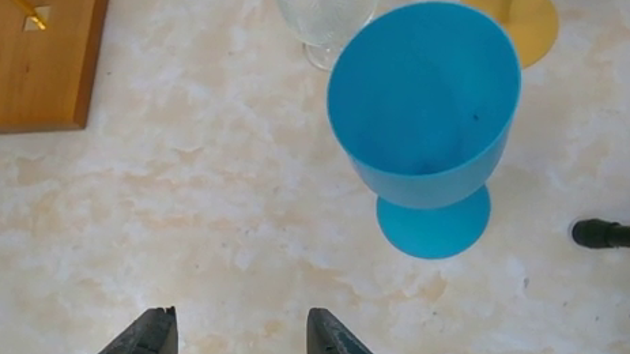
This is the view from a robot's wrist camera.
Input: Camera's-eye view: which sideways move, left or right, would risk hitting the blue goblet?
Output: right
Input: Which edge of the photo, right or left, is the blue goblet nearer to?
Output: right
